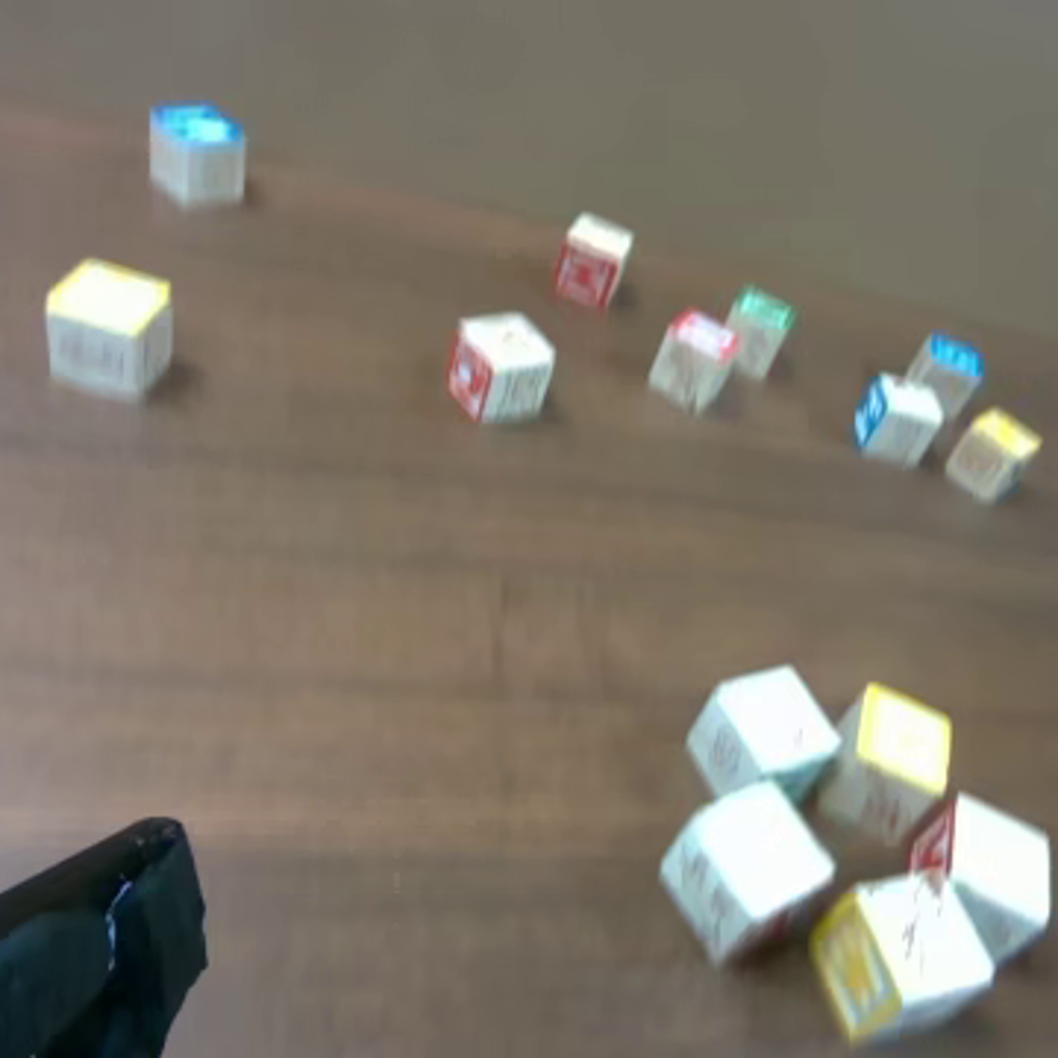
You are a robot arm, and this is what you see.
Operator: Moving the blue-topped cube near [201, 145] the least distance sideways to touch a side border, which border, right or left, would it touch?
Robot: Left
Operator: Would turning the camera right swing it toward or away from the yellow-topped cube near [110, 304]?
Robot: Away from
